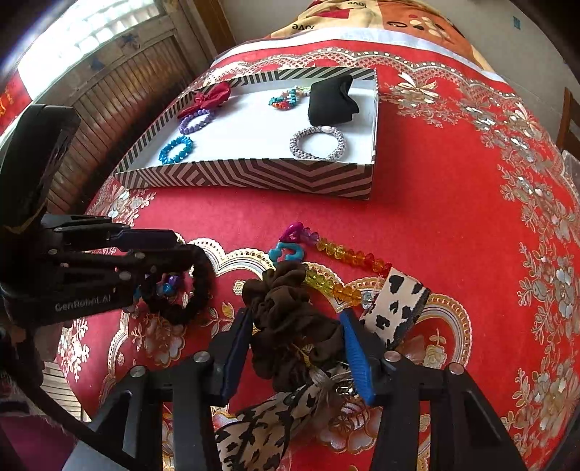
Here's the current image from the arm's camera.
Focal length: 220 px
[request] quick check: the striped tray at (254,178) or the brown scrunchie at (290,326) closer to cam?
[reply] the brown scrunchie
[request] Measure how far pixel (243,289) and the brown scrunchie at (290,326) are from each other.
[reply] 4 cm
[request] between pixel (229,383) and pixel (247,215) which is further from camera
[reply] pixel (247,215)
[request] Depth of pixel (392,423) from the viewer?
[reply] 4 cm
